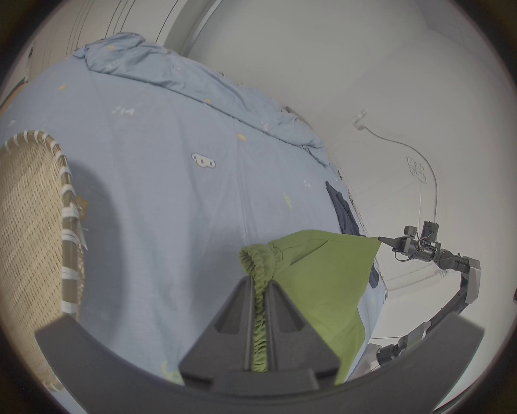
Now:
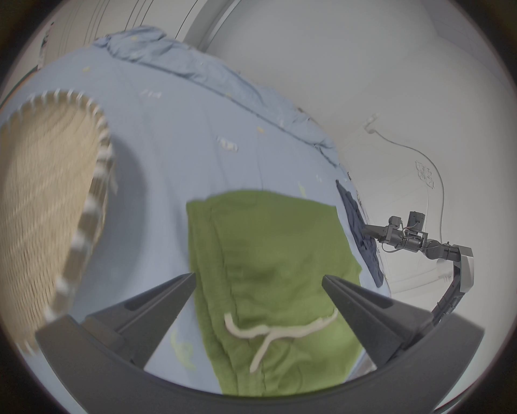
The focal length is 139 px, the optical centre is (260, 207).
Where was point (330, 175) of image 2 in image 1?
[319, 177]
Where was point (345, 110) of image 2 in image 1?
[334, 107]
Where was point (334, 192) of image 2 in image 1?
[325, 196]
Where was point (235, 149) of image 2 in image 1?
[213, 166]
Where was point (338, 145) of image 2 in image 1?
[327, 143]
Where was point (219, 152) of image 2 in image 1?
[195, 172]
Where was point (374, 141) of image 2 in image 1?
[363, 138]
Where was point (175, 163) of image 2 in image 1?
[147, 193]
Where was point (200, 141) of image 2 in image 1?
[174, 162]
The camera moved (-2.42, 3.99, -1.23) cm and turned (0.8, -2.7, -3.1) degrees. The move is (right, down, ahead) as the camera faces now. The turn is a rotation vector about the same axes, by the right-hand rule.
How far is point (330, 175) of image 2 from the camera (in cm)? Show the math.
Match in image 1: (319, 177)
Lens distortion: too large to triangulate
Depth: about 68.9 cm
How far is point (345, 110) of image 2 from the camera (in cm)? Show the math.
Match in image 1: (334, 107)
Lens distortion: too large to triangulate
Depth: about 125.1 cm
